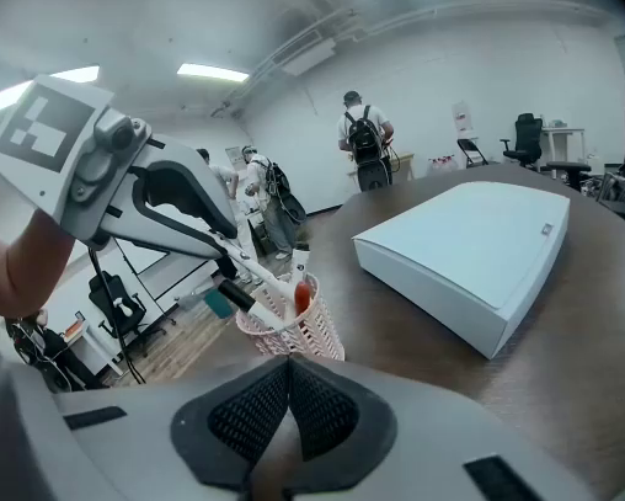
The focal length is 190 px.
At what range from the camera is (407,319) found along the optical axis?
8.25 inches

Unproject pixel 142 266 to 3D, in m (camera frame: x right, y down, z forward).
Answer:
(-2.568, 0.215, 2.131)

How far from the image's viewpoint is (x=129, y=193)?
0.096m

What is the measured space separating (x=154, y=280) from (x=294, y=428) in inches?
129.18

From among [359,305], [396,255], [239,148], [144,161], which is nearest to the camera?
[144,161]

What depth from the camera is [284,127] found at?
148.20 inches

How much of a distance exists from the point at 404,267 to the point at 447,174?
2.629 ft

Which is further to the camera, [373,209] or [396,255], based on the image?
[373,209]

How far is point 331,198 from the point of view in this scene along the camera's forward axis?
13.473ft

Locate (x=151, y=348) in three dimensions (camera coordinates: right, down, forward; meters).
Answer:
(-2.041, 1.264, 1.678)

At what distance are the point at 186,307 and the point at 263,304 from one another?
9.830 feet

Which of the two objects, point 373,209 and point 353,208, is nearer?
point 373,209

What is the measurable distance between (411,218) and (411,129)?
11.837 feet

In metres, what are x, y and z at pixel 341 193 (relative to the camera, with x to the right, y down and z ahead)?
(0.636, -1.227, 3.967)

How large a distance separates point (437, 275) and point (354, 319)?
120 mm

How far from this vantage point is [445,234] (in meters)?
0.221

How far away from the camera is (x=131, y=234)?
97 mm

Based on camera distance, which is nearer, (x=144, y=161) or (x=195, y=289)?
(x=144, y=161)

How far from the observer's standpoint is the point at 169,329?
78.80 inches

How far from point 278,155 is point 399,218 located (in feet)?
14.893

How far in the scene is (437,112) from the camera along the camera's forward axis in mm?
2471

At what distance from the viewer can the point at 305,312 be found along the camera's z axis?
0.470 feet

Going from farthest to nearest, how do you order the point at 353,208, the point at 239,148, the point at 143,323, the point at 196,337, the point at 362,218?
the point at 239,148
the point at 143,323
the point at 196,337
the point at 353,208
the point at 362,218
